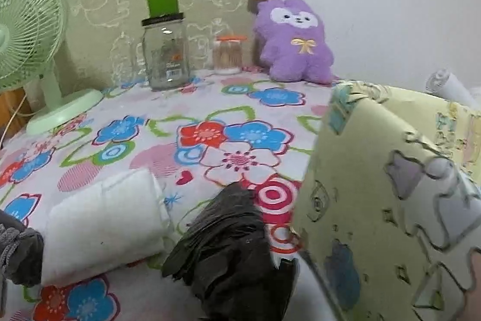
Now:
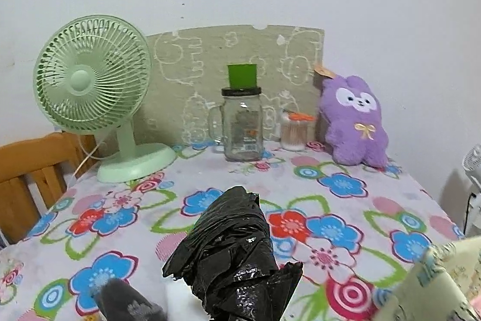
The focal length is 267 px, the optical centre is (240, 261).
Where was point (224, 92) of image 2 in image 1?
[144, 22]
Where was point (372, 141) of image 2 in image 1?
[312, 56]
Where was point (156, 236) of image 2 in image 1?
[63, 170]
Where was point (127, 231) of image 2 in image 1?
[39, 172]
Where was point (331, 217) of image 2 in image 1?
[255, 123]
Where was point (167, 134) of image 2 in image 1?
[96, 79]
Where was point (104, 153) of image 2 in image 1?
[35, 109]
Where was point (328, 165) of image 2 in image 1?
[263, 83]
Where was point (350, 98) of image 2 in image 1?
[287, 16]
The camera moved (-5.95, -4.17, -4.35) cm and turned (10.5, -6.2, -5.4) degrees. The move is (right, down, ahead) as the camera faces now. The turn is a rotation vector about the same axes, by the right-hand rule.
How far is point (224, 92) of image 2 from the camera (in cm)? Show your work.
Same point in image 1: (144, 22)
Lens distortion: too large to triangulate
Estimated depth ~ 39.8 cm
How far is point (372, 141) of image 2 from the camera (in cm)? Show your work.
Same point in image 1: (312, 56)
Lens distortion: too large to triangulate
Estimated depth ~ 43.1 cm
